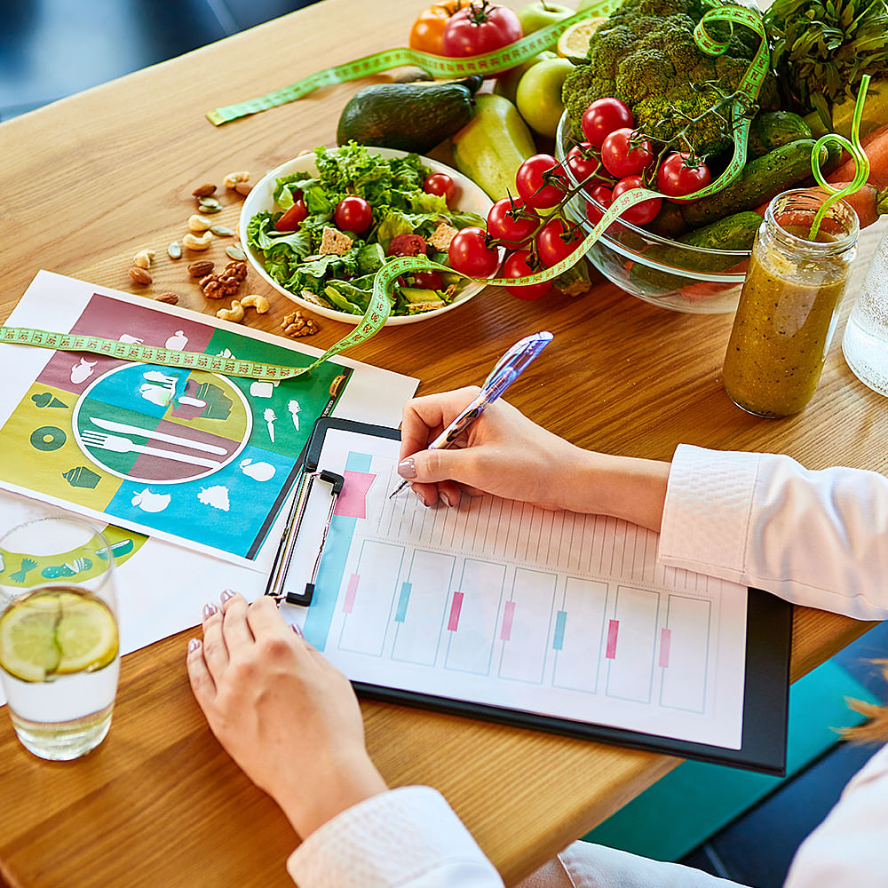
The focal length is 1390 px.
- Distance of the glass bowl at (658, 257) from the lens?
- 901 millimetres
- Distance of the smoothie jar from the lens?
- 826 millimetres
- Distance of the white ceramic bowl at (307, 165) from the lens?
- 1027 millimetres
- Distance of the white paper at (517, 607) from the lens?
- 779 millimetres
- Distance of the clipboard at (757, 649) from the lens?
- 771 millimetres
